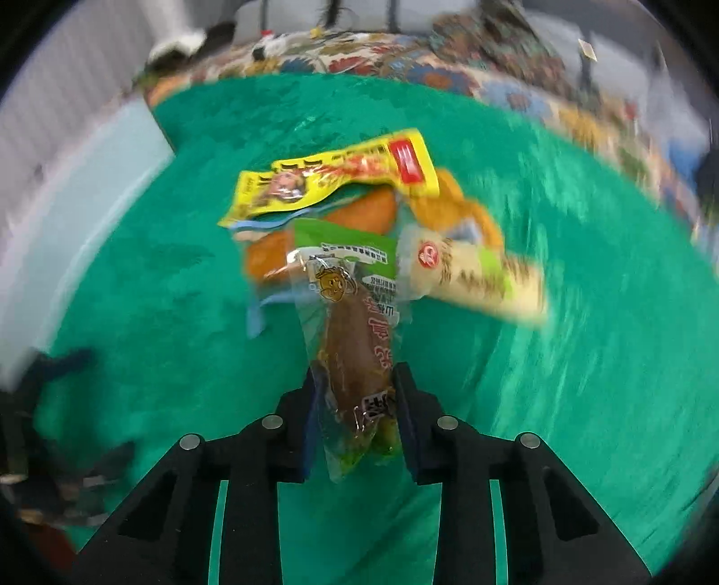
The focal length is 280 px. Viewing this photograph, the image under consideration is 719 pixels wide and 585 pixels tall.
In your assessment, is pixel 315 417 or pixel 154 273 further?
pixel 154 273

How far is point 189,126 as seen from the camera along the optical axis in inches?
11.96

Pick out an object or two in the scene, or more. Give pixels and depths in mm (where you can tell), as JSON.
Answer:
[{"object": "cream packet", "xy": [472, 275], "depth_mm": 134}, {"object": "clear blue-edged bag", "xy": [274, 252]}, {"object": "brown-and-green packet", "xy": [355, 351], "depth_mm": 113}, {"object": "yellow packet", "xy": [332, 178], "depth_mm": 190}]

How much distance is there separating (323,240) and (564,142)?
1.031 feet

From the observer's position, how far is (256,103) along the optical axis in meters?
0.298

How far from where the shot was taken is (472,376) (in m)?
0.134

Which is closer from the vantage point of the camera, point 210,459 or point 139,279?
point 210,459

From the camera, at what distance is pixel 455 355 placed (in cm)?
14.0

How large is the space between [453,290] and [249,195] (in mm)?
176

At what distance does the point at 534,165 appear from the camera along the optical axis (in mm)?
200

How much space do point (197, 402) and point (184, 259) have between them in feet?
0.368

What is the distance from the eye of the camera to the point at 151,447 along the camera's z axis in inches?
5.05

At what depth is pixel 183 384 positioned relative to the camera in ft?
0.479

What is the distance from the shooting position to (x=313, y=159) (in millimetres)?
205

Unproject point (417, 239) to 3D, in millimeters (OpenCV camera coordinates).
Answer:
(32, -30, 139)

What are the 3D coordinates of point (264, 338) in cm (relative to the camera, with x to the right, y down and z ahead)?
(-5.4, 2.4, 15.5)

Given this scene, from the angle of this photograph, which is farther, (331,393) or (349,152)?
(349,152)

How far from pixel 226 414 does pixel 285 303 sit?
0.076m
